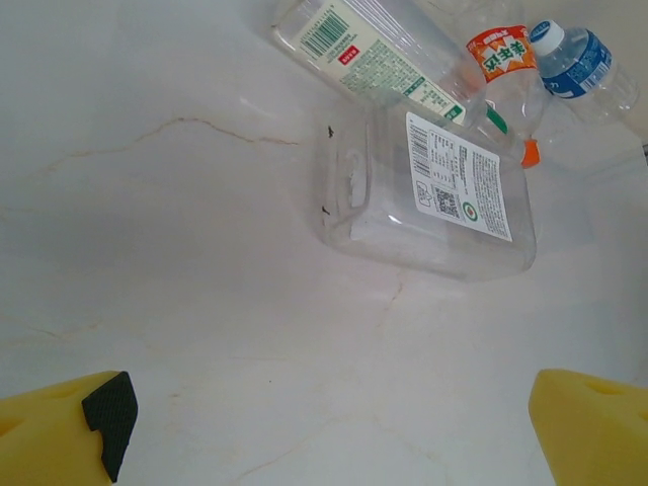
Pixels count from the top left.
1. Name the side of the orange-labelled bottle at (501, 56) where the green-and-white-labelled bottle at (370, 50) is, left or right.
left
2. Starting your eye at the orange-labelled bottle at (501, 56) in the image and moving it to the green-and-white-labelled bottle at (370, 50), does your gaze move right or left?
left
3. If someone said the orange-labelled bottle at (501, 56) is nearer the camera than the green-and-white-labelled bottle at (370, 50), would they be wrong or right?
wrong
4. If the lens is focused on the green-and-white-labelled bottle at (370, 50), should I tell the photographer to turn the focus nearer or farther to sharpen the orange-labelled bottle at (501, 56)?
farther
